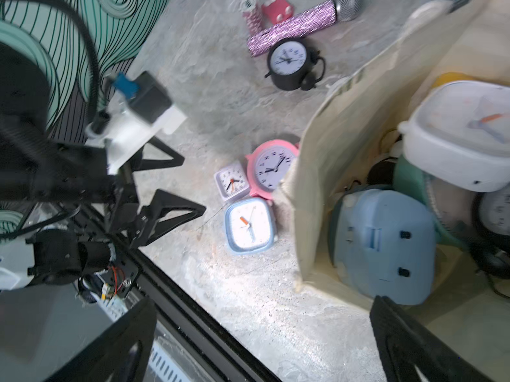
Query: A bar sliding in from the left side of the image would reach which one last, the blue clock casing or the white square clock? Format: JSON
Result: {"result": "the white square clock"}
Query: Suppose the blue clock casing gets packed so it sits right over the white square clock. In the photo, does the blue clock casing move right or left? Format: JSON
Result: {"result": "right"}
